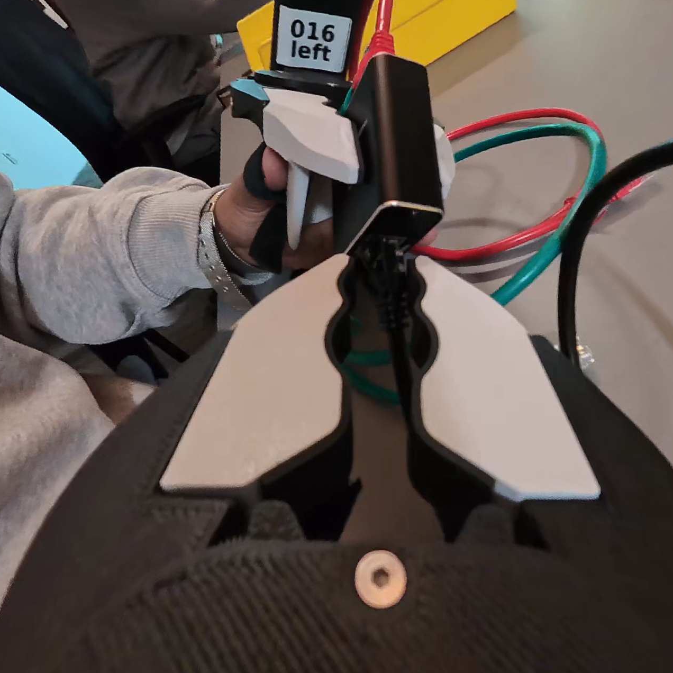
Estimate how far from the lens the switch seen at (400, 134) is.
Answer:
4.8 inches
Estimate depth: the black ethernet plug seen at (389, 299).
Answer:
5.2 inches
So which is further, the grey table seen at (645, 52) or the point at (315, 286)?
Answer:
The grey table seen at (645, 52)
